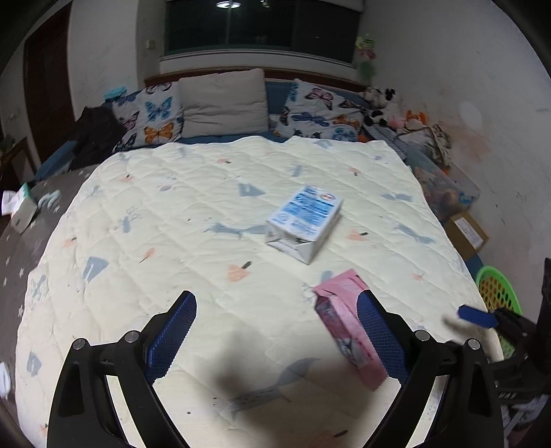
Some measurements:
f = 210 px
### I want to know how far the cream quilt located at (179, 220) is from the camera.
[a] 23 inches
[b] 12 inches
b

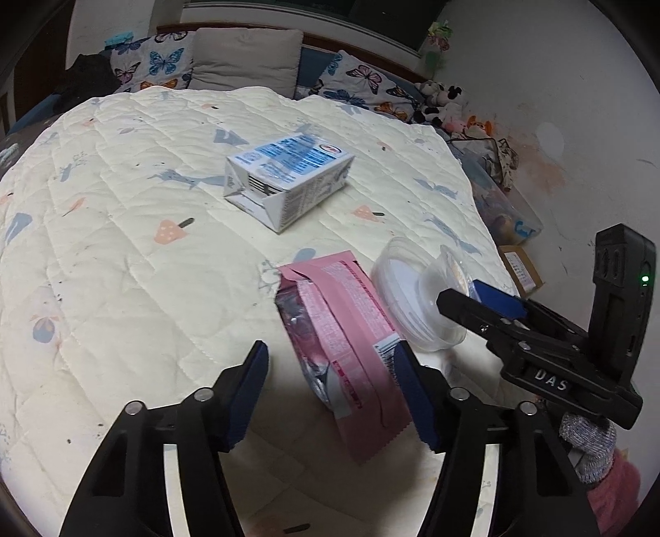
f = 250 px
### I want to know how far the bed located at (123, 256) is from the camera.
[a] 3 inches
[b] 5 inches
b

